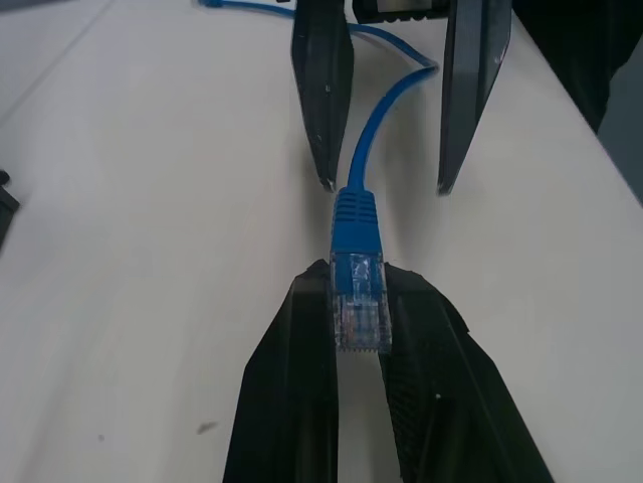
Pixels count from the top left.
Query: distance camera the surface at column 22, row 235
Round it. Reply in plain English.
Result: Relative to the camera, the surface at column 22, row 235 sits at a depth of 22 centimeters.
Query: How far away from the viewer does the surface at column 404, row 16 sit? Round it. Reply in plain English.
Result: The depth of the surface at column 404, row 16 is 15 centimeters.
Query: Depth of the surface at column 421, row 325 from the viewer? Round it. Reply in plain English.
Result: Along the camera's viewing axis, the surface at column 421, row 325 is 7 centimeters out.
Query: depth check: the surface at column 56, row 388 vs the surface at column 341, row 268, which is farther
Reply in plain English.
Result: Measured from the camera, the farther of the surface at column 56, row 388 and the surface at column 341, row 268 is the surface at column 56, row 388.
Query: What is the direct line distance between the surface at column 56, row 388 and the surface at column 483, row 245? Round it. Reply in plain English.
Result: The straight-line distance between the surface at column 56, row 388 and the surface at column 483, row 245 is 18 centimeters.
